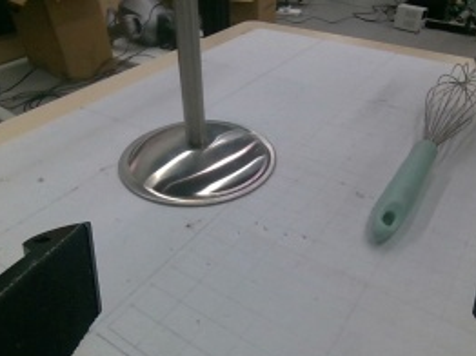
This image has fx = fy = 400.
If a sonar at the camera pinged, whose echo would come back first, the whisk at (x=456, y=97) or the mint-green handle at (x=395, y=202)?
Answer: the mint-green handle
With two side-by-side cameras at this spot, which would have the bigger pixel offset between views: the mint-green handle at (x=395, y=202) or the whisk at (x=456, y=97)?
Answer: the mint-green handle
